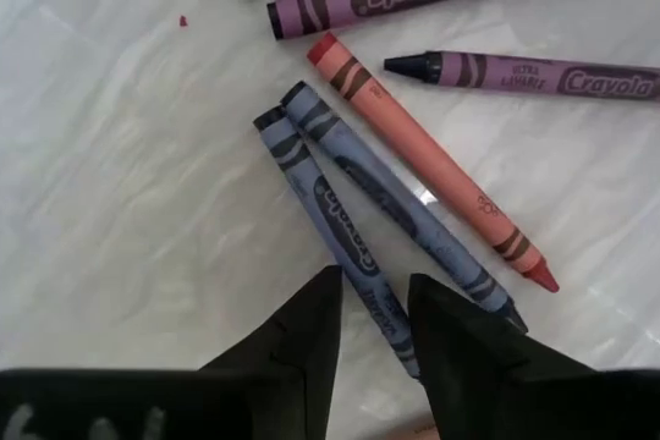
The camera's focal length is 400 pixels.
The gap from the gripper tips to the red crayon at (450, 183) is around 0.04m.
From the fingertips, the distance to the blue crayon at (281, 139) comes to 0.05m.
